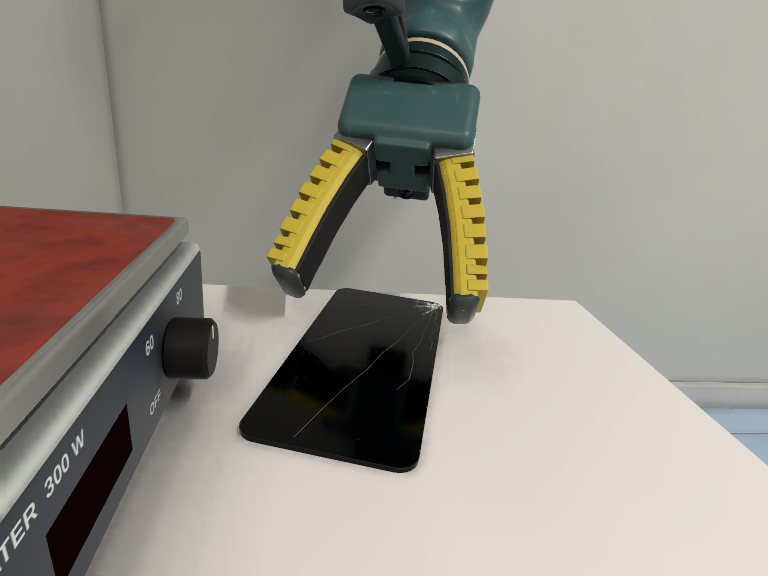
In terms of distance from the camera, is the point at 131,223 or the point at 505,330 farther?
the point at 505,330

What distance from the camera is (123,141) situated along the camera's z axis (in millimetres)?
1076

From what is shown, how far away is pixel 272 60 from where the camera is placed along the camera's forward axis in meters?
1.05

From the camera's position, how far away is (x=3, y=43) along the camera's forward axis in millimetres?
686

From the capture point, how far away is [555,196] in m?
1.25

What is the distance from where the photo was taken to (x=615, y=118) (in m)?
1.19

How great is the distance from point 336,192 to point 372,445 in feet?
0.47

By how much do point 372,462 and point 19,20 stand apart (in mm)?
905

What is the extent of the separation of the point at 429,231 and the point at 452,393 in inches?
41.15

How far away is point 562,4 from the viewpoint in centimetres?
107.3

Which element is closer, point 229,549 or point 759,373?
point 229,549

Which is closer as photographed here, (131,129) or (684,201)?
(131,129)

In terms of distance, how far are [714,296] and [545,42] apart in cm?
93.3

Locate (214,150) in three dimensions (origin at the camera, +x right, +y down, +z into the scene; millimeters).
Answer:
(-396, -322, 1107)

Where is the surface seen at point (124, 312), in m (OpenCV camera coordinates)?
(-0.086, 0.008, 0.157)

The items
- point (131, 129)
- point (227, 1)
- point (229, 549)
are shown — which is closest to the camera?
point (229, 549)

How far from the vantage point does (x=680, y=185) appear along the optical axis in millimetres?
1283

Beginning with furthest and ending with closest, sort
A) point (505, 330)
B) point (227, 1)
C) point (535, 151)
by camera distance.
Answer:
point (535, 151)
point (227, 1)
point (505, 330)

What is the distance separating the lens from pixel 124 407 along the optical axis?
0.464ft

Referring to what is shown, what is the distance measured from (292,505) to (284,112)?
3.505 feet

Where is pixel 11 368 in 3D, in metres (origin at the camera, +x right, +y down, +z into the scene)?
(-0.081, 0.017, 0.102)

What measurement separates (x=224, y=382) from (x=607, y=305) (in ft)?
4.60

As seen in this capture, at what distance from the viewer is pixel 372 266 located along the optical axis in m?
1.27
